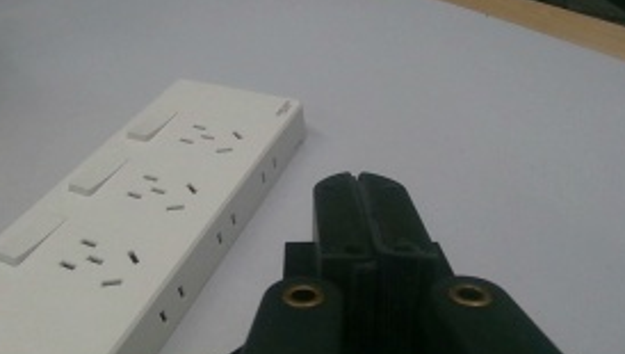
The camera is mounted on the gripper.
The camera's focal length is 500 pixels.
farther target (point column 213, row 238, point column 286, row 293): point column 213, row 238
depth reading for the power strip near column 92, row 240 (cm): 20.9
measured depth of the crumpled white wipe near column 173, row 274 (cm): crumpled white wipe not visible
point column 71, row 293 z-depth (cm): 18.9
